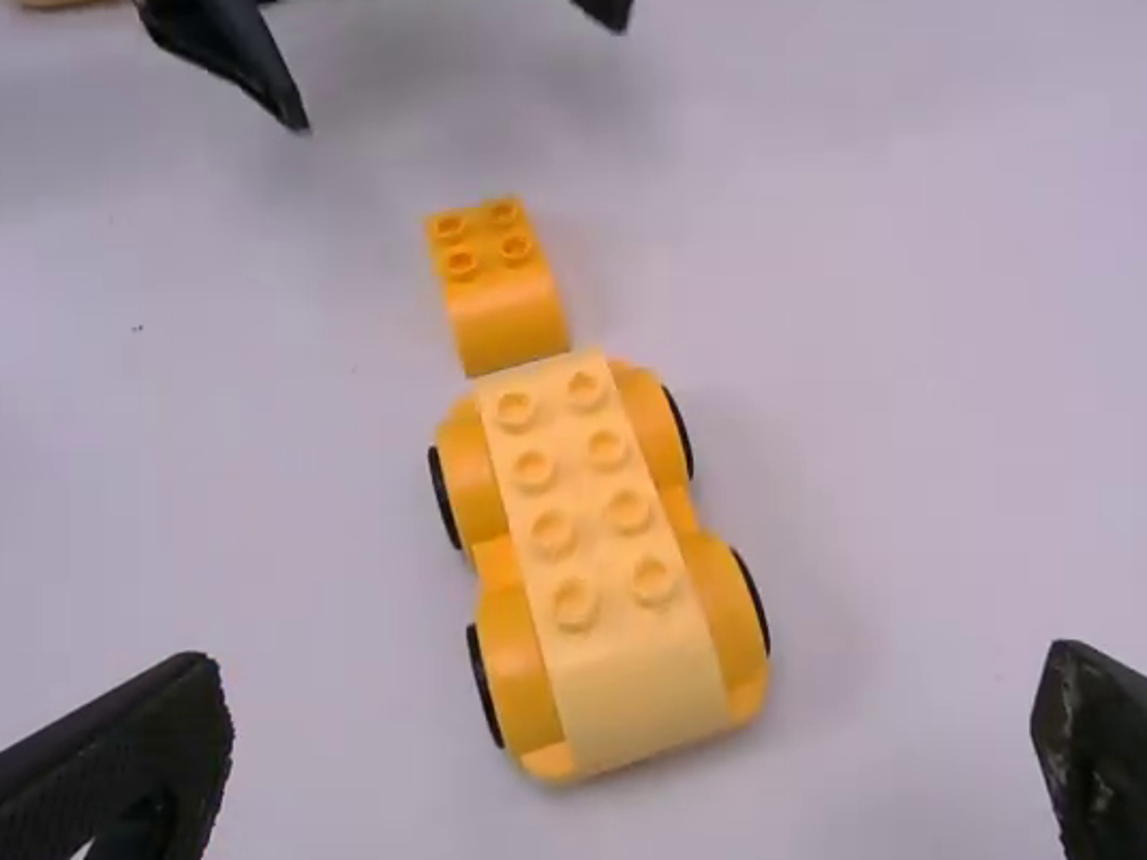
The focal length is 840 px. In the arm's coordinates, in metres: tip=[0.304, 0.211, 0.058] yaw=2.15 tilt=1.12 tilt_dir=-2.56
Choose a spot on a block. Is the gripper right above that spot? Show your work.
Block: at (495, 283)
Where the gripper would land: (637, 850)
Offset right in the image ~ -0.037 m
Offset up in the image ~ 0.140 m
Image right, in the arm's axes = (cos(yaw), sin(yaw)) = (cos(2.15), sin(2.15)) = (-0.547, 0.837)
Image up, in the arm's axes = (-sin(yaw), cos(yaw)) = (-0.837, -0.547)
Move = offset right * image right + offset up * image up = -0.037 * (-0.547, 0.837) + 0.140 * (-0.837, -0.547) = (-0.097, -0.108) m
Goal = tip + move = (0.304, 0.211) + (-0.097, -0.108) = (0.207, 0.103) m
Length of the move = sqrt((-0.097)**2 + (-0.108)**2) = 0.145 m
Lined up (within 0.02 m)? 0.145 >= 0.02, so no
